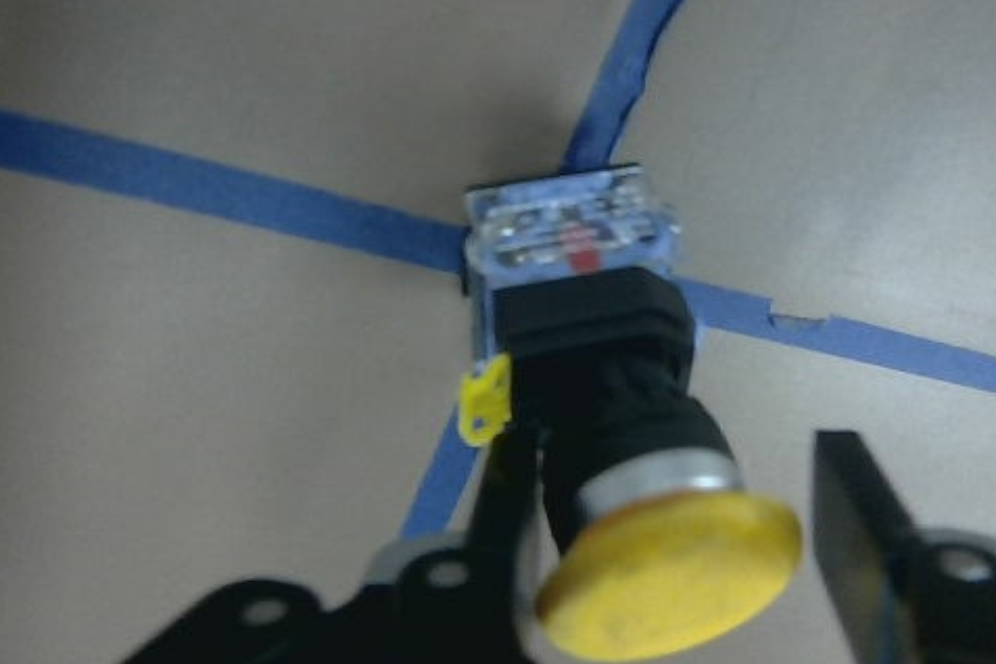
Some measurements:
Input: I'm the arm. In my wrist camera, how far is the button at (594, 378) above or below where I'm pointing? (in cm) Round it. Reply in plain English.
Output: Estimate: 2cm up.
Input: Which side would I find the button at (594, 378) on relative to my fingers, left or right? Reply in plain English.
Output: Left, that's it.
